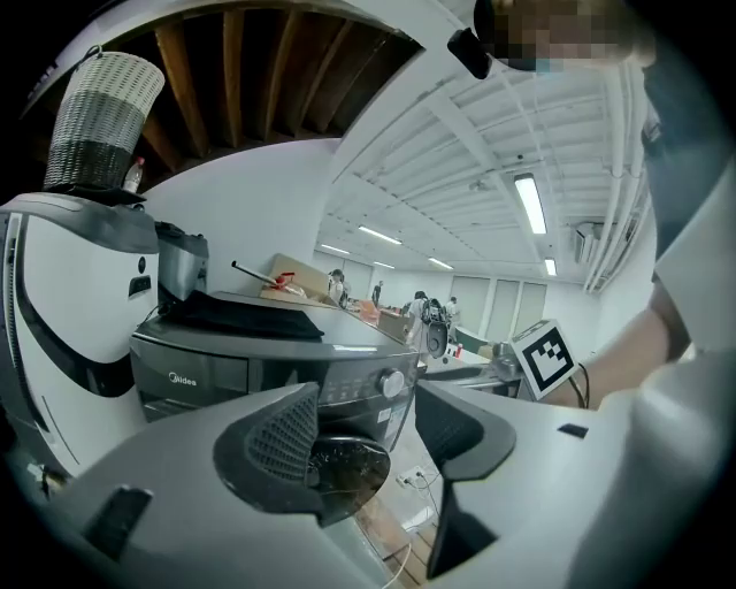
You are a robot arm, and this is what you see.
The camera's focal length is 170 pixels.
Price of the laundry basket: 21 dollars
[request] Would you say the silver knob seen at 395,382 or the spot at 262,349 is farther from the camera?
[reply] I think the silver knob seen at 395,382.
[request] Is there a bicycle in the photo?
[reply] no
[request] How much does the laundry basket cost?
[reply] 21 dollars
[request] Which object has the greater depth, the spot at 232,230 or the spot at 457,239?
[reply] That would be the spot at 457,239.
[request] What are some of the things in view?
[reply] washing machine, woven basket, ceiling lights, gripper, people
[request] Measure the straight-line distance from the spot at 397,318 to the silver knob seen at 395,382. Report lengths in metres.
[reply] 4.29 m
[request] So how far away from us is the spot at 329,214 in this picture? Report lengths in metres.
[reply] Approximately 3.91 m.
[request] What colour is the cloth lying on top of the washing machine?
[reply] black
